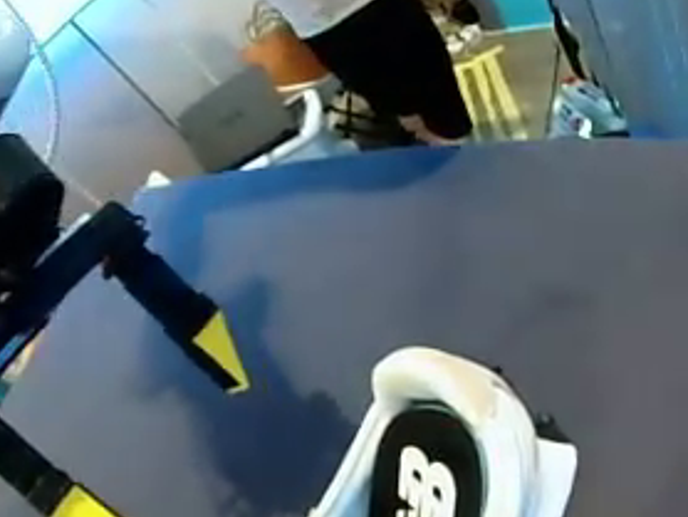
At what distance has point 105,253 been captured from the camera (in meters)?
0.22

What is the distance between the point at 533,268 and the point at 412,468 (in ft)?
0.64

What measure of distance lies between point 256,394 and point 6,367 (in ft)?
0.83

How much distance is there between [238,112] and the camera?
4.984 ft

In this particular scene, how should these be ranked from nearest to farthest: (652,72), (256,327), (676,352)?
(676,352), (256,327), (652,72)

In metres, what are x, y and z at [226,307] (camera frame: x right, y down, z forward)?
(-0.122, 0.050, 0.535)

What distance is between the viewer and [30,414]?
673mm

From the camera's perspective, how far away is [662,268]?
0.974 ft

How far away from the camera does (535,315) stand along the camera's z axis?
0.33 m

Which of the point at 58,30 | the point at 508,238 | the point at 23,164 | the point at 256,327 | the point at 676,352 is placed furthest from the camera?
the point at 58,30

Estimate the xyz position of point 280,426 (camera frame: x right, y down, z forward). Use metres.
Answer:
(-0.049, 0.128, 0.385)

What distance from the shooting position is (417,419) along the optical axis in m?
0.22

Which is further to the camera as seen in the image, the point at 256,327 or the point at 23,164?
the point at 256,327

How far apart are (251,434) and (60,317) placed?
61.9cm

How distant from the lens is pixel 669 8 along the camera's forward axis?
489mm

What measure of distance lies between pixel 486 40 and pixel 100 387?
95.05 inches

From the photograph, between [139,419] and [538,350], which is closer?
[538,350]

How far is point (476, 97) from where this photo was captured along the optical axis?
207.1cm

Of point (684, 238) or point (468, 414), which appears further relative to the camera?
point (684, 238)

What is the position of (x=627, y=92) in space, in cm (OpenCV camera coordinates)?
(42.3, -26.6, 68.5)

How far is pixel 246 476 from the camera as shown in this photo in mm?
371

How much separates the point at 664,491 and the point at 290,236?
0.43 metres

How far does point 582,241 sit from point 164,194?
2.432 ft
